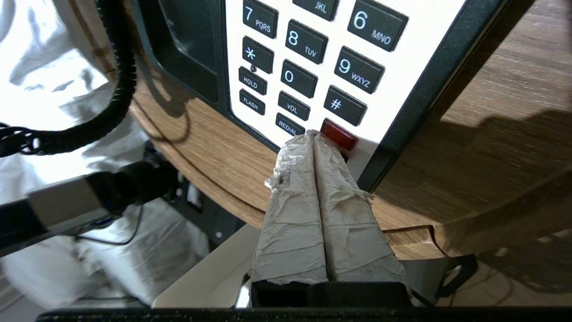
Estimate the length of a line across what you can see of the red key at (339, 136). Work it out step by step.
Actual span ≈ 1.5 cm
Endpoints: (322, 125), (354, 146)
Span in the image = √((354 - 322)² + (146 - 125)²) = 38 px
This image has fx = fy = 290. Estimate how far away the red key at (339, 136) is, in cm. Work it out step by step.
Depth = focal length · actual span / span in the image = 290 · 1.5 / 38 = 11.4 cm
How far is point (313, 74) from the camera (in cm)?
9.9
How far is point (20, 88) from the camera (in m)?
0.490
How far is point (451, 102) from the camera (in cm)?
11.3
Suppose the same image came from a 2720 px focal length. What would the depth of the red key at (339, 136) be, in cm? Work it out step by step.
Depth = focal length · actual span / span in the image = 2720 · 1.5 / 38 = 107.4 cm
